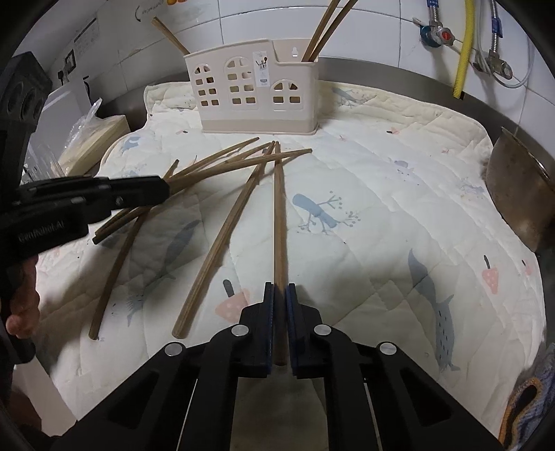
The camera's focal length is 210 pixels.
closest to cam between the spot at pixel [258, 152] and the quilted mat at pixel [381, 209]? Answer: the quilted mat at pixel [381, 209]
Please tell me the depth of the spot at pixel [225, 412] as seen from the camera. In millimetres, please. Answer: approx. 41 millimetres
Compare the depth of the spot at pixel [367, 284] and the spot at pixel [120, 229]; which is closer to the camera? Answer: the spot at pixel [367, 284]
